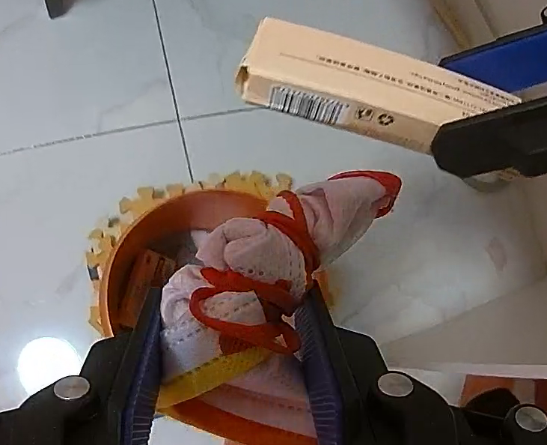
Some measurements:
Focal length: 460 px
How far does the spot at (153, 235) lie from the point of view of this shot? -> 61.0 cm
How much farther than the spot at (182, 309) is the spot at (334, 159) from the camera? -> 76.6 cm
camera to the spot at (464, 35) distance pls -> 103.9 cm
